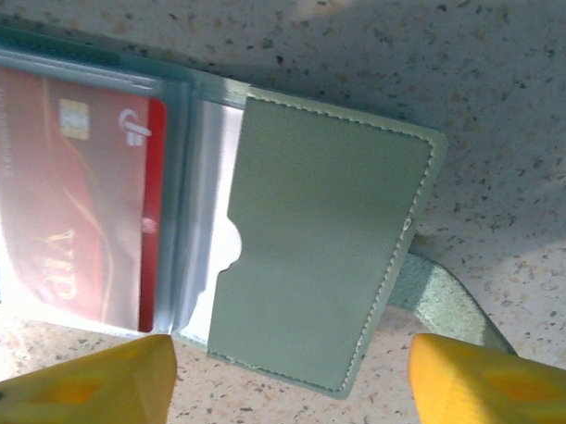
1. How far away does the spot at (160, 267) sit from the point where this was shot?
Approx. 12.9 cm
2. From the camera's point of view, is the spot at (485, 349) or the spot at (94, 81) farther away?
The spot at (94, 81)
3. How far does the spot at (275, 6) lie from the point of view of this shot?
Approx. 10.4 cm
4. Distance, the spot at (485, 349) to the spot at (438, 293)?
Approx. 4.7 cm
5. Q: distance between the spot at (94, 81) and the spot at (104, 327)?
Approx. 8.9 cm
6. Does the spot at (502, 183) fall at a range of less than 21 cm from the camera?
Yes
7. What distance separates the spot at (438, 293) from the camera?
Approx. 12.3 cm
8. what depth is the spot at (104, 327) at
Approx. 13.6 cm
